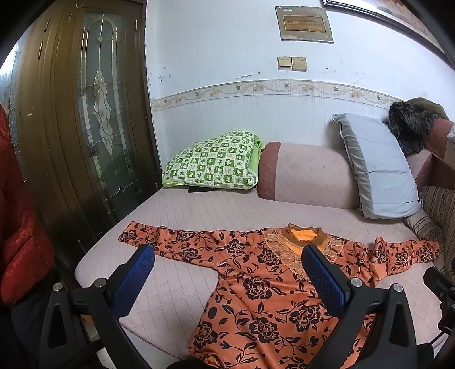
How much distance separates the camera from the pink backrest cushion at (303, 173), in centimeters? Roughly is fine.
76 cm
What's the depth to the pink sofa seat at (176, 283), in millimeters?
430 mm
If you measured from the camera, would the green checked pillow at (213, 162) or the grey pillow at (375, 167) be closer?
the grey pillow
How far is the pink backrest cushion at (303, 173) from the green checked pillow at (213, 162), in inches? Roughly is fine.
17 in
